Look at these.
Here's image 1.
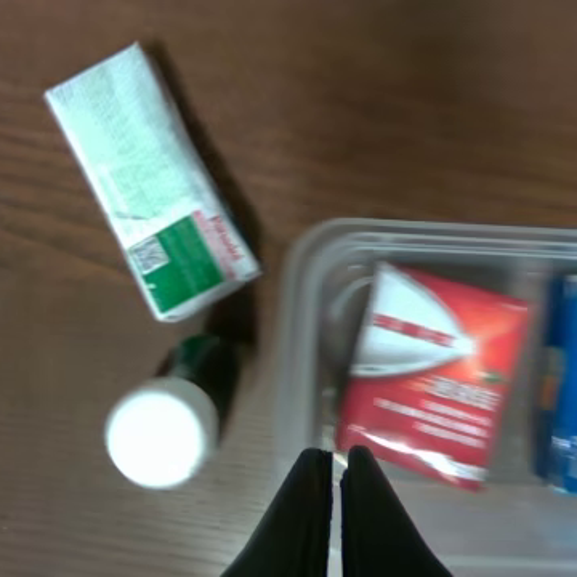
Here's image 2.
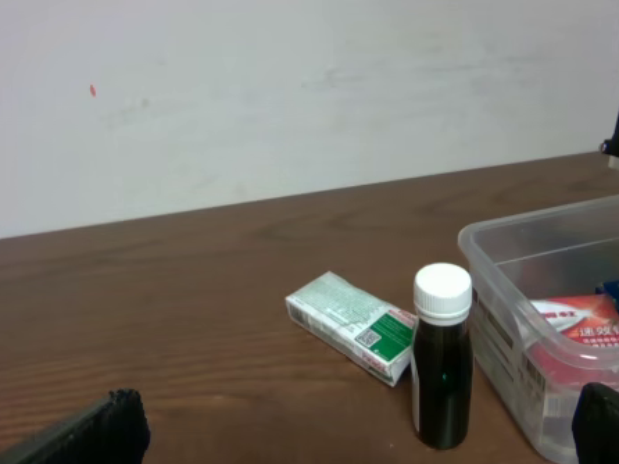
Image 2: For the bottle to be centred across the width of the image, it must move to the left.
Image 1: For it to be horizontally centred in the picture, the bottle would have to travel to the right.
